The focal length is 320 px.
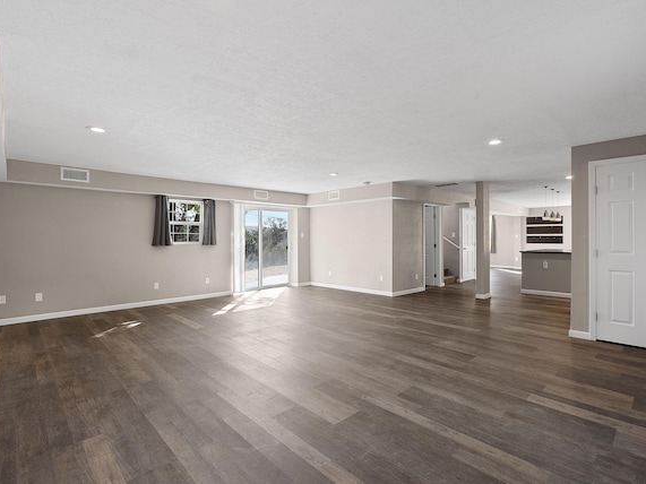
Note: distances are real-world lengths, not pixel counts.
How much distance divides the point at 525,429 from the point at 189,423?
234 centimetres

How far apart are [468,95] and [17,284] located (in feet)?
22.9

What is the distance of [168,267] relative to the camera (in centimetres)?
700

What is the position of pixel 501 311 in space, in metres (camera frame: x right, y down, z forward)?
(3.24, 1.25, 5.71)

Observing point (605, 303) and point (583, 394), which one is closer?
point (583, 394)

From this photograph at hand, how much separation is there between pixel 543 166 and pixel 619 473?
5055mm

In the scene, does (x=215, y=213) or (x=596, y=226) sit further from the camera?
(x=215, y=213)

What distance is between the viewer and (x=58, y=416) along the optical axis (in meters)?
2.53

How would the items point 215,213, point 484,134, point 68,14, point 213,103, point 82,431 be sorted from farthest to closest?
point 215,213
point 484,134
point 213,103
point 82,431
point 68,14

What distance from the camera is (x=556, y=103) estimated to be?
2883 mm

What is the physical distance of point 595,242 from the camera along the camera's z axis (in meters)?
4.01

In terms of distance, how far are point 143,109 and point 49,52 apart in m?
0.93

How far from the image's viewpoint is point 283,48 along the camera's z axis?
82.9 inches

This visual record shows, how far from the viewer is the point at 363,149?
4504 mm

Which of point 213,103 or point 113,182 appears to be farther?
point 113,182

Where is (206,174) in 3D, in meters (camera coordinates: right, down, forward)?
(-2.21, -1.29, 6.33)

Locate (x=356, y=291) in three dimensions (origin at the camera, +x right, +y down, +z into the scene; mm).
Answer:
(868, 1229, 8092)

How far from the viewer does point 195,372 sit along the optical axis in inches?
129

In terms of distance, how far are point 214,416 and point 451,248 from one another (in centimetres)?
919

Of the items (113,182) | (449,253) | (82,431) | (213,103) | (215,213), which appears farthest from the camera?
(449,253)

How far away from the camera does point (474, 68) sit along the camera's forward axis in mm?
2296

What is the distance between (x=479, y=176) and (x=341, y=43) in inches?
210

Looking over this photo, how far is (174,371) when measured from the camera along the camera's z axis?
10.9ft
